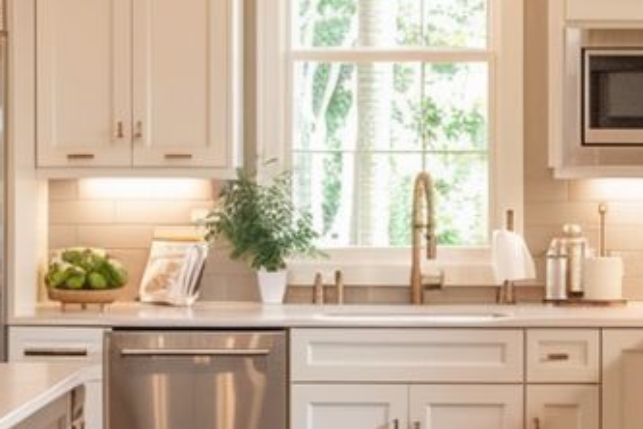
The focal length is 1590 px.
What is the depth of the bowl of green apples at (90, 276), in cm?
528.5
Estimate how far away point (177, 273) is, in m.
5.398
